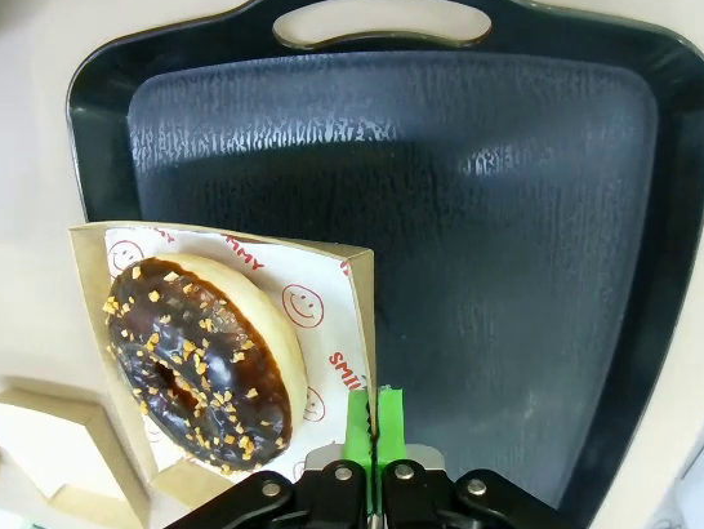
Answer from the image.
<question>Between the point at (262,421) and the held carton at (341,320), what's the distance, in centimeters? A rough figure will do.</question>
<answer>4 cm.</answer>
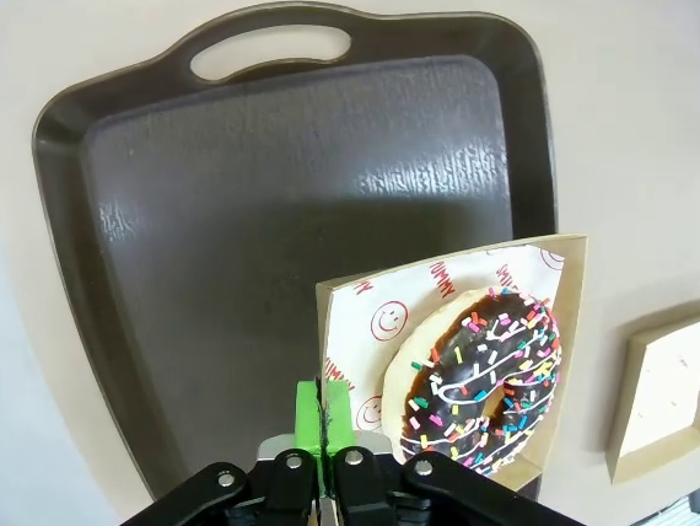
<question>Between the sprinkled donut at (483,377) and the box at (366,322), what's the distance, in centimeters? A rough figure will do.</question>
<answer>5 cm.</answer>
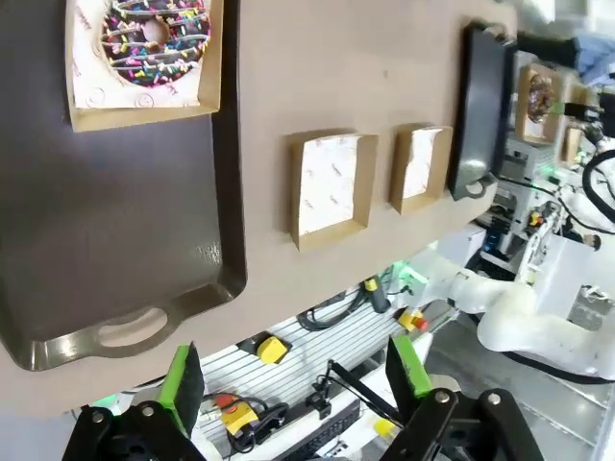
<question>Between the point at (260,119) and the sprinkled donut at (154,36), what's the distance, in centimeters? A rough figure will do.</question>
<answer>16 cm.</answer>
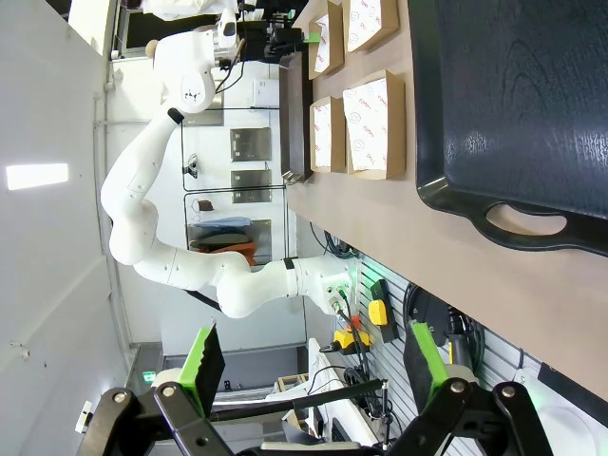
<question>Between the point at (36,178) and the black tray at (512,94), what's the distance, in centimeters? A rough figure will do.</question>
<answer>317 cm.</answer>
